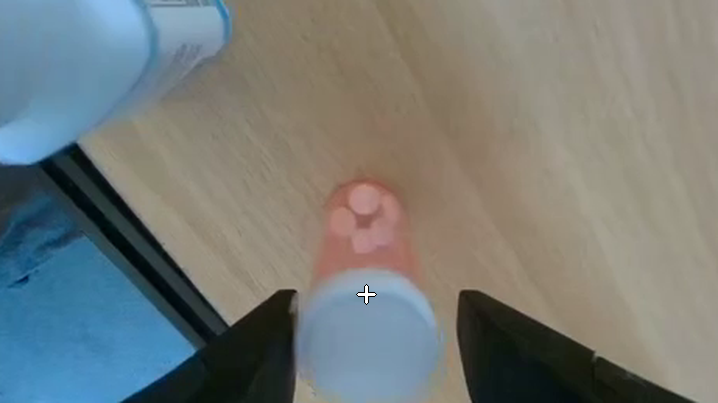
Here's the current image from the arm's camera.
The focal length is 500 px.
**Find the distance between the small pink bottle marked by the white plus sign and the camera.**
3.4in

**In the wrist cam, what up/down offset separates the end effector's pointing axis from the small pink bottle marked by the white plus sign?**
0.6in up

